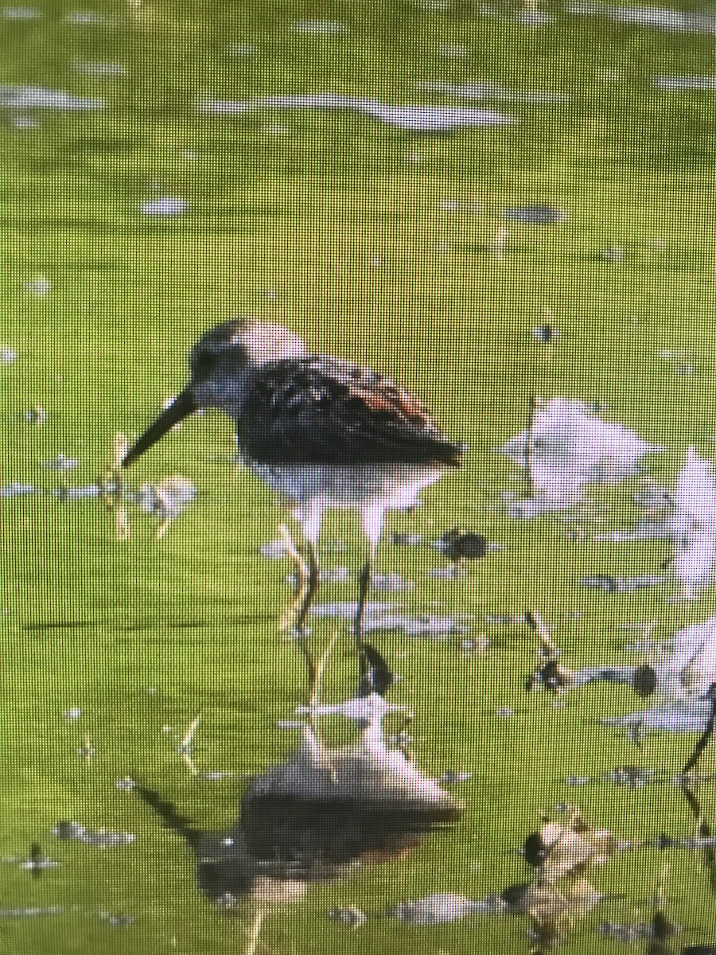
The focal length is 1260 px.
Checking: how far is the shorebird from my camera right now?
47.4 cm
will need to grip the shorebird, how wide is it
5.7 cm
